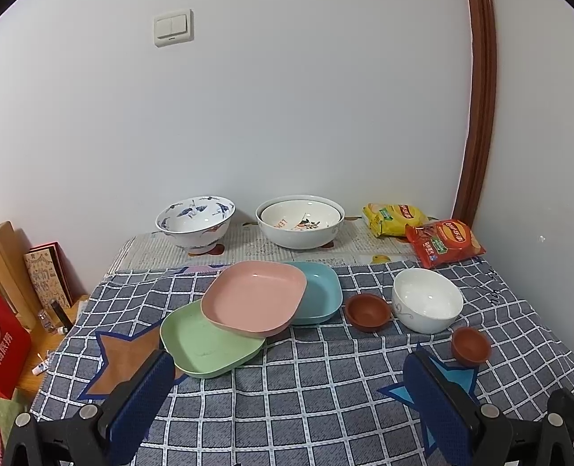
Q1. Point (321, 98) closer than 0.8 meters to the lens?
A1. yes

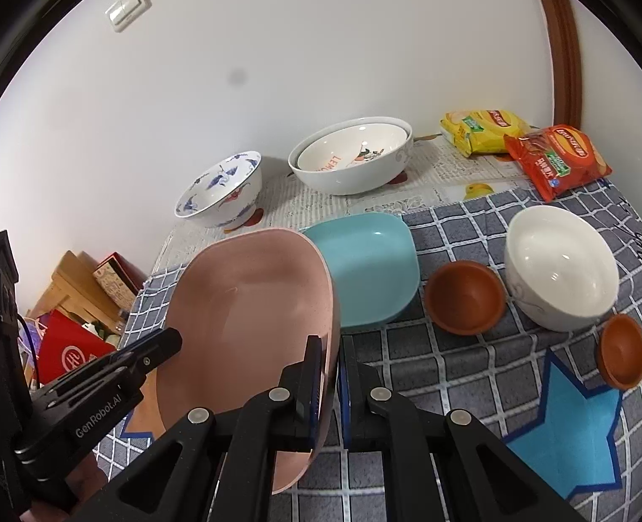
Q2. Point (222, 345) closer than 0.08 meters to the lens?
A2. no

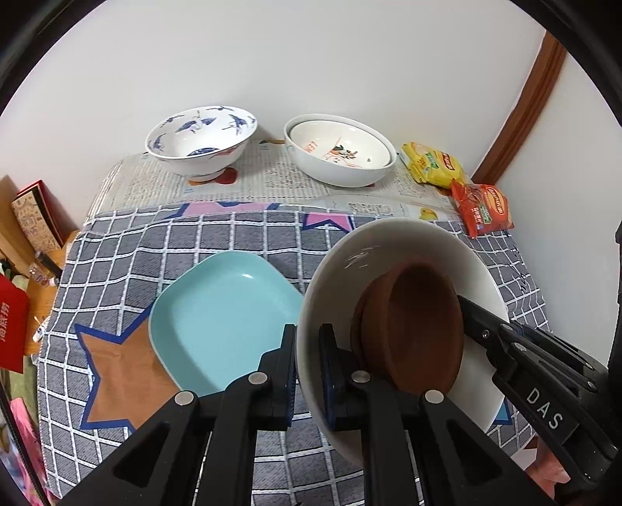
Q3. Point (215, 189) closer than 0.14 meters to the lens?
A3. no

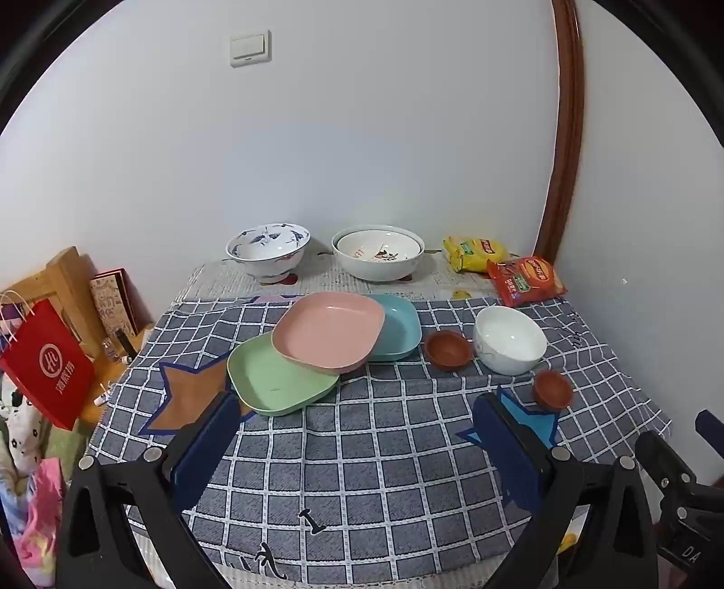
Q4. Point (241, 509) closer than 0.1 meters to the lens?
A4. no

